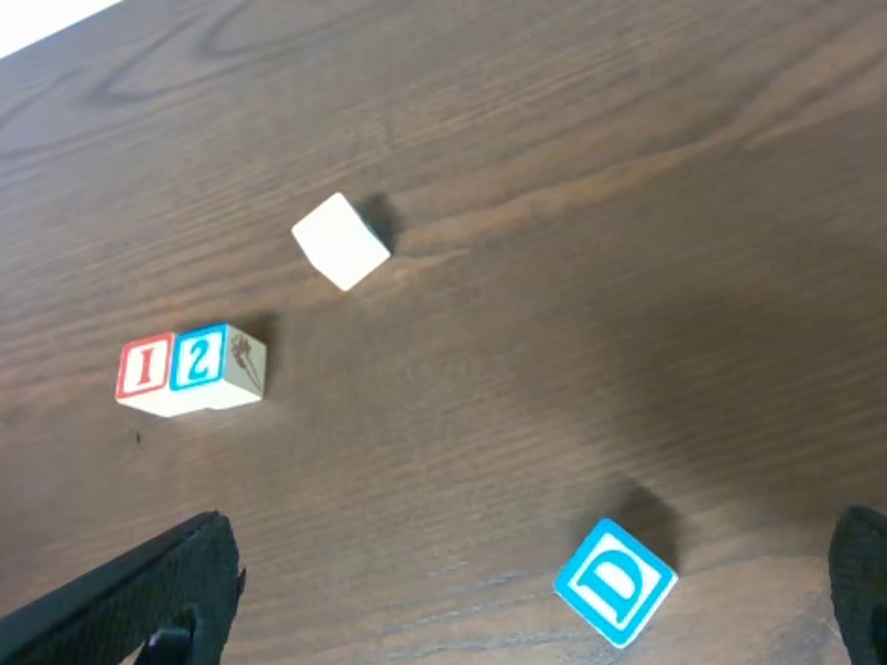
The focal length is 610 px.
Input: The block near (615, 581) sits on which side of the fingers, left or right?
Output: right
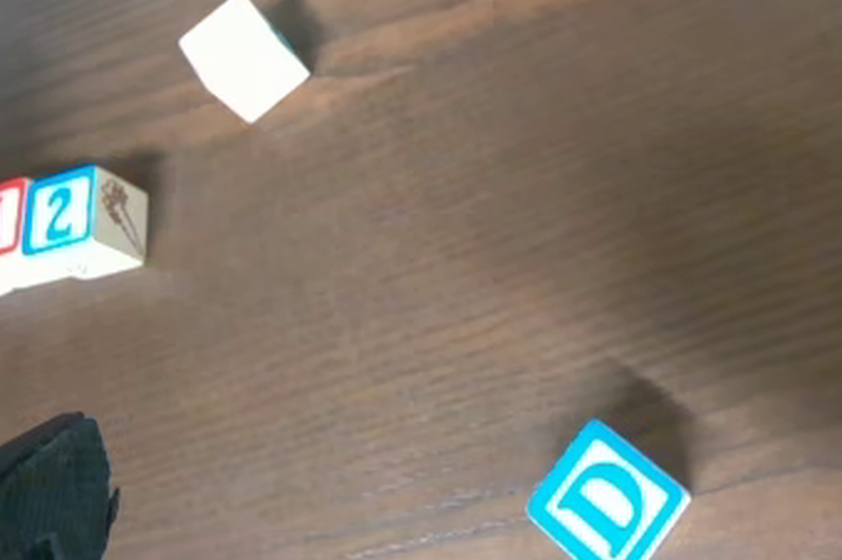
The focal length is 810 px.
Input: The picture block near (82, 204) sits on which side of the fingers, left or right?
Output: left
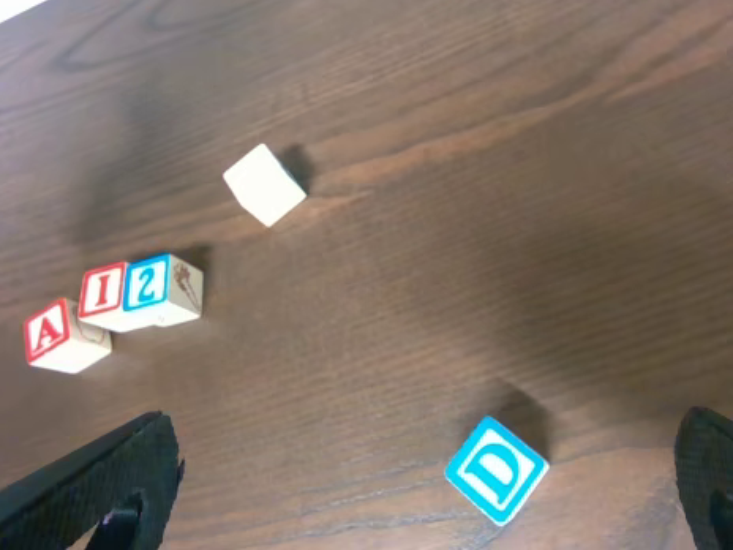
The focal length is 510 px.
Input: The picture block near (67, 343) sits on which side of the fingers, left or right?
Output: left
